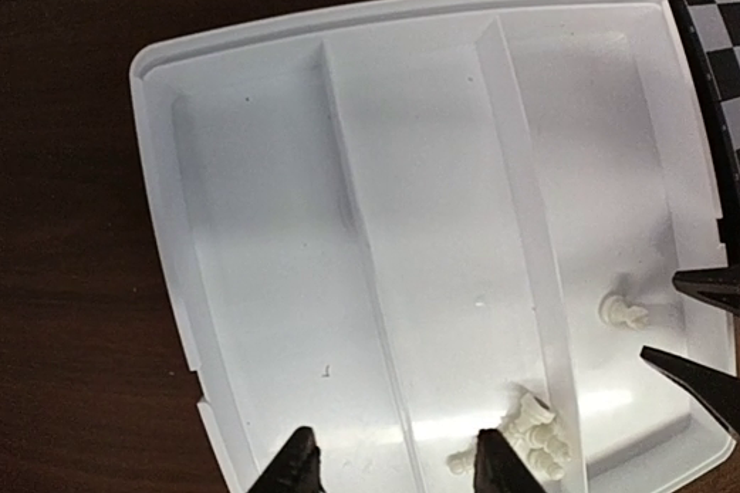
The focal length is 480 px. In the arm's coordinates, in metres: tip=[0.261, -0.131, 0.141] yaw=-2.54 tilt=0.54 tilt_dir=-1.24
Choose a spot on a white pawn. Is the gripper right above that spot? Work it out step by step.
White pawn: at (615, 310)
Spot straight below the gripper: (355, 339)
Error right in the picture ≈ 0.142 m
Error up in the picture ≈ 0.008 m
Picture right, in the arm's axes = (cos(yaw), sin(yaw)) = (cos(-2.54), sin(-2.54)) = (-0.824, -0.566)
Picture up, in the arm's axes = (-sin(yaw), cos(yaw)) = (0.566, -0.824)
Move = error right · picture right + error up · picture up = 0.142 · (-0.824, -0.566) + 0.008 · (0.566, -0.824) = (-0.112, -0.087) m
Target = tip + move = (0.261, -0.131) + (-0.112, -0.087) = (0.149, -0.218) m
Length of the move = √((-0.112)² + (-0.087)²) = 0.142 m
Lined up (within 0.02 m)? 0.142 ≥ 0.02, so no
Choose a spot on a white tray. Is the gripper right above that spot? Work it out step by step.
White tray: at (404, 189)
Spot straight below the gripper: (355, 339)
Error right in the picture ≈ 0.022 m
Error up in the picture ≈ 0.071 m
Picture right, in the arm's axes = (cos(yaw), sin(yaw)) = (cos(-2.54), sin(-2.54)) = (-0.824, -0.566)
Picture up, in the arm's axes = (-sin(yaw), cos(yaw)) = (0.566, -0.824)
Move = error right · picture right + error up · picture up = 0.022 · (-0.824, -0.566) + 0.071 · (0.566, -0.824) = (0.022, -0.071) m
Target = tip + move = (0.261, -0.131) + (0.022, -0.071) = (0.283, -0.202) m
Length of the move = √(0.022² + (-0.071)²) = 0.074 m
Lined up (within 0.02 m)? 0.074 ≥ 0.02, so no
